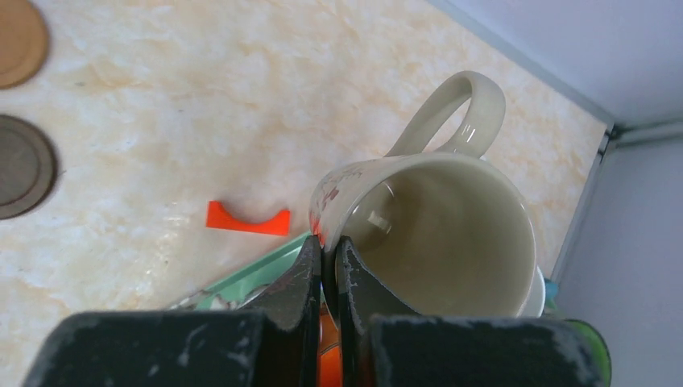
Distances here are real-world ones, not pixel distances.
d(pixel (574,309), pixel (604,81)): 29.5 centimeters
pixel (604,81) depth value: 43.0 centimeters
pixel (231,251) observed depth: 34.3 centimeters
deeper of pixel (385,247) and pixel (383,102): pixel (383,102)
